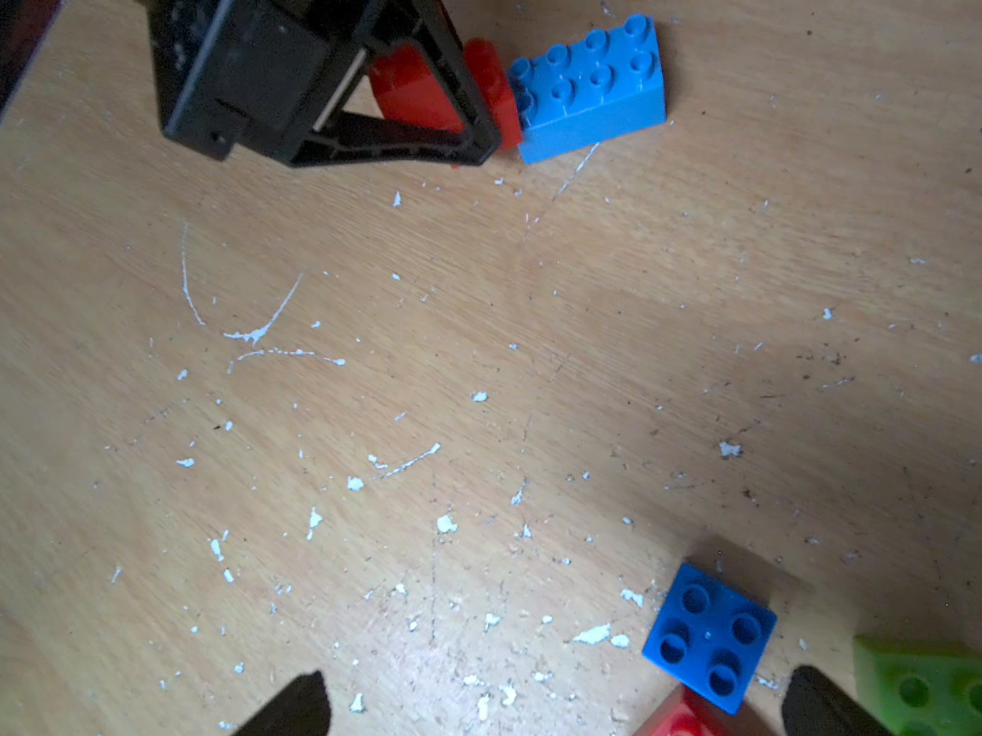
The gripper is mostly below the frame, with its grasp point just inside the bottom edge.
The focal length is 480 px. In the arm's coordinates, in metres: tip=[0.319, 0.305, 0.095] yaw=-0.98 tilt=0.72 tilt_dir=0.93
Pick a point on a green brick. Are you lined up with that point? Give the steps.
Green brick: at (932, 690)
Going straight down, the gripper lands at: (609, 621)
Error right in the picture ~ 0.091 m
Error up in the picture ~ -0.009 m
Picture right, in the arm's axes = (cos(yaw), sin(yaw)) = (cos(-0.98), sin(-0.98)) = (0.557, -0.830)
Picture up, in the arm's axes = (-sin(yaw), cos(yaw)) = (0.830, 0.557)
Move = error right * picture right + error up * picture up = 0.091 * (0.557, -0.830) + (-0.009) * (0.830, 0.557) = (0.043, -0.081) m
Goal = tip + move = (0.319, 0.305) + (0.043, -0.081) = (0.362, 0.224) m
Distance to move = sqrt(0.043**2 + (-0.081)**2) = 0.092 m
Lined up (within 0.02 m)? 0.092 >= 0.02, so no
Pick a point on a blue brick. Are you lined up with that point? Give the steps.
Blue brick: at (589, 90)
Going straight down, the gripper lands at: (609, 621)
Error right in the picture ~ 0.000 m
Error up in the picture ~ 0.194 m
Picture right, in the arm's axes = (cos(yaw), sin(yaw)) = (cos(-0.98), sin(-0.98)) = (0.557, -0.830)
Picture up, in the arm's axes = (-sin(yaw), cos(yaw)) = (0.830, 0.557)
Move = error right * picture right + error up * picture up = 0.000 * (0.557, -0.830) + 0.194 * (0.830, 0.557) = (0.161, 0.108) m
Goal = tip + move = (0.319, 0.305) + (0.161, 0.108) = (0.480, 0.413) m
Distance to move = sqrt(0.161**2 + 0.108**2) = 0.194 m
Lined up (within 0.02 m)? 0.194 >= 0.02, so no
